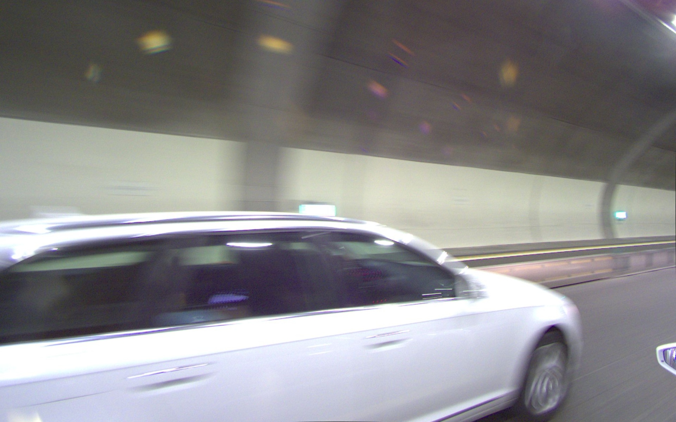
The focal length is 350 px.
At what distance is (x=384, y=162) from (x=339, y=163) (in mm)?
1697

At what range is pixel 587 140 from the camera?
16.0m

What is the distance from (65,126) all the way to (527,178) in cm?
1628

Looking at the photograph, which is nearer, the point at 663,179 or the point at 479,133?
the point at 479,133

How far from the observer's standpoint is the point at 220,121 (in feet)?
27.7

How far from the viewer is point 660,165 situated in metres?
21.0

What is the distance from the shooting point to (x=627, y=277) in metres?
8.16

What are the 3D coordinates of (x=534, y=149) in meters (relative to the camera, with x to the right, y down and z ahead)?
(8.21, -2.59, 14.65)

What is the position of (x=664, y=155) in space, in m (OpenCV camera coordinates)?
(19.01, -3.26, 20.36)

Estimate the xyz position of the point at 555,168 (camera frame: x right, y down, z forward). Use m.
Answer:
(9.96, -2.02, 16.11)

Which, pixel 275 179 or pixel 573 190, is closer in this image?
pixel 275 179

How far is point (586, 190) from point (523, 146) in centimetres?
689

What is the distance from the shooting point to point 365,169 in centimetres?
1095

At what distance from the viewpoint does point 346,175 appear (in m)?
10.7

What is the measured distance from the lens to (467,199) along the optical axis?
13.7 meters

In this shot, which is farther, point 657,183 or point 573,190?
point 657,183

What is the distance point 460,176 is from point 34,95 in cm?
1238

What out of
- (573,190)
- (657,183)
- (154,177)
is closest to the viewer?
(154,177)

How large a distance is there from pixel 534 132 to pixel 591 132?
3.93m

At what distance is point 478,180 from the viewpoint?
13.8 meters

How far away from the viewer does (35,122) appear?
680 centimetres

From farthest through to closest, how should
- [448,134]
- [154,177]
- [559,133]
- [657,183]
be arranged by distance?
[657,183], [559,133], [448,134], [154,177]

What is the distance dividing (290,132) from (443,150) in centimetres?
577
